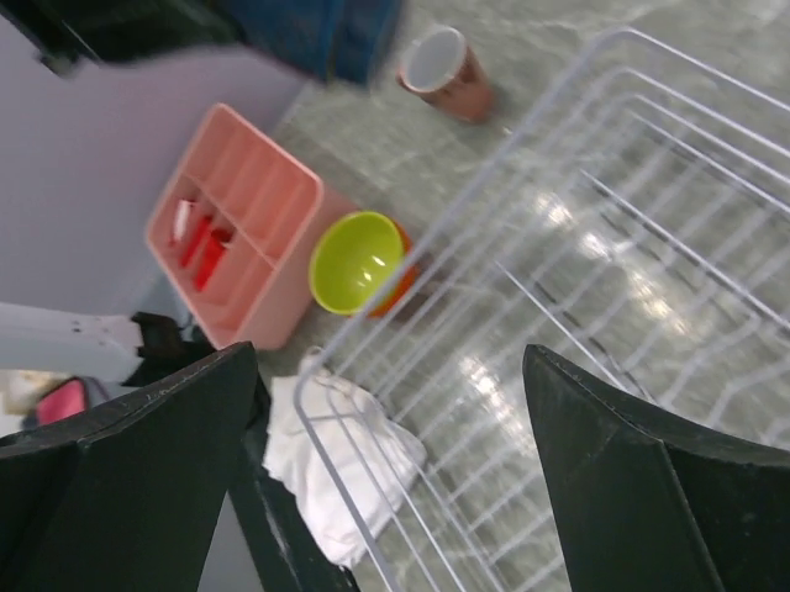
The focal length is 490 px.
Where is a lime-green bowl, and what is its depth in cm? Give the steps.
Pixel: (361, 252)
Edge pixels: (316, 300), (389, 219)
Span in pixels = sqrt((389 - 316)^2 + (300 - 219)^2) = 109 px
True span: about 11.4 cm
Distance from the camera = focal length * true span / span in pixels = 490 * 11.4 / 109 = 51.2 cm
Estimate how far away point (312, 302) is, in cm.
61.6
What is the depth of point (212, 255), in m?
0.663
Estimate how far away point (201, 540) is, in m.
0.112
